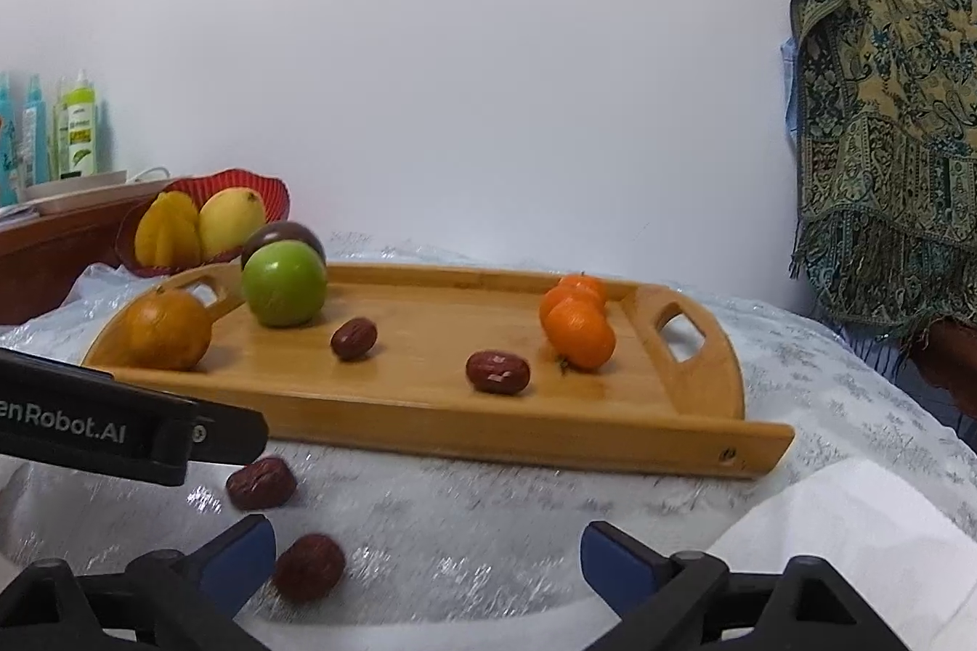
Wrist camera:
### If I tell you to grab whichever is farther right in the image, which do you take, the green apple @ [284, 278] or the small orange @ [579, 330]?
the small orange

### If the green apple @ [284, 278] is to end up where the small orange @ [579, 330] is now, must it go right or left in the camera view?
right

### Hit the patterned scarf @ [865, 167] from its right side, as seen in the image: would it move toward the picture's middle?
yes

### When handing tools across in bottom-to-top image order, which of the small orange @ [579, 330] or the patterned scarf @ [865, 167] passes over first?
the small orange

